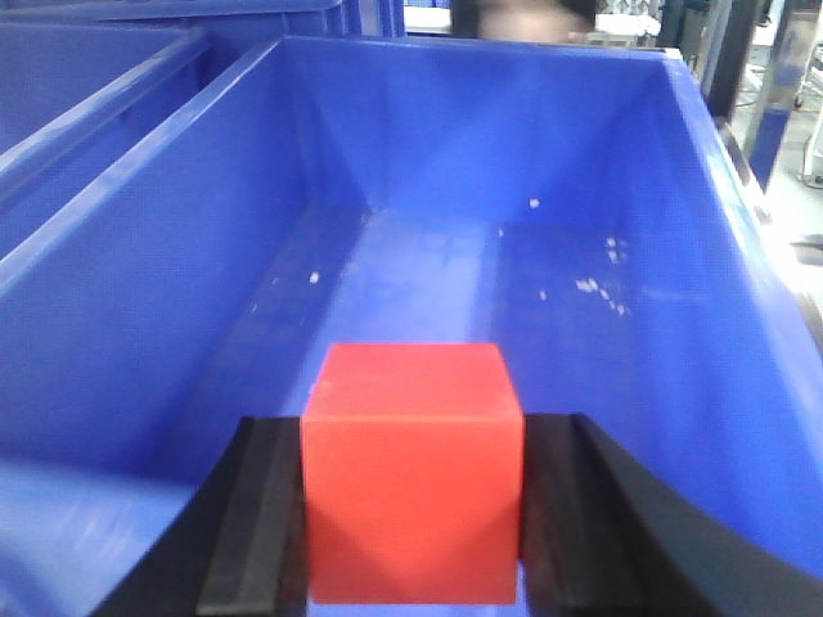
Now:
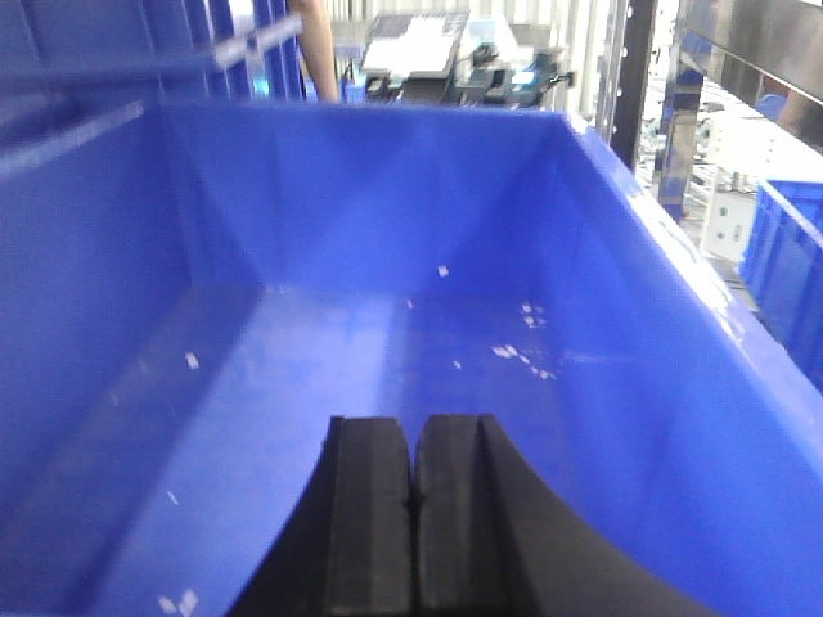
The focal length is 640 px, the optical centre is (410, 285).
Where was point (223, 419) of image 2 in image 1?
[342, 332]
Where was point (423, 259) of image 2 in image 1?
[517, 191]
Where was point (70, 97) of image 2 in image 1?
[204, 28]
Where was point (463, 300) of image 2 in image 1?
[552, 231]
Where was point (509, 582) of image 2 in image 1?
on the gripper
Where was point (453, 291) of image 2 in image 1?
[542, 221]
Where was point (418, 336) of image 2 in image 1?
[508, 265]
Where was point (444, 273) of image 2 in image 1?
[535, 204]
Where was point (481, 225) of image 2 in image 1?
[575, 163]
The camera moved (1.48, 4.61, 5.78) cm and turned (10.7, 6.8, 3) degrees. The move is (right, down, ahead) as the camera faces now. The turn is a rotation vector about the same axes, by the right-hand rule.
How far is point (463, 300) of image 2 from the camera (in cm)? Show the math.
Match in image 1: (552, 231)
Lens distortion: small
Corrected for the turn = (552, 231) rotated by (-10.7, -6.8, -3) degrees = (474, 346)
Parallax in y = 346 - 300 = 46 px
Pixels from centre = 346 - 285 = 61 px
Depth = (focal length · move down - pixels from centre · move ahead) / parallax = (640 · 4.61 - 61 · 5.78) / 46 = (2950.4 - 352.58) / 46 = 2597.82 / 46 = 56.5 cm
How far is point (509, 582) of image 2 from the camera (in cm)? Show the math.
Match in image 1: it moves with the camera, so can't triangulate
Depth ≈ 7.3 cm
